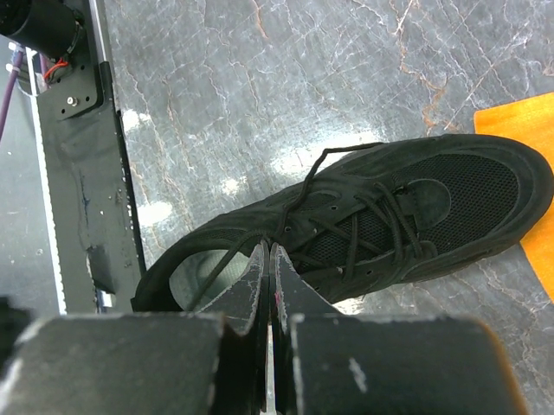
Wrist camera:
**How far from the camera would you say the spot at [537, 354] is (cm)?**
23.2 cm

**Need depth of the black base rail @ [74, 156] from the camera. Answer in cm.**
39.8 cm

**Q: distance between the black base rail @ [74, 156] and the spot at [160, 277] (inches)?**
10.5 in

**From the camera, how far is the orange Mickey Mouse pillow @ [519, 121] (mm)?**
239 mm

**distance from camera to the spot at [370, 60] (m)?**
0.282 m

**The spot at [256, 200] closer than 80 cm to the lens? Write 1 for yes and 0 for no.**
1

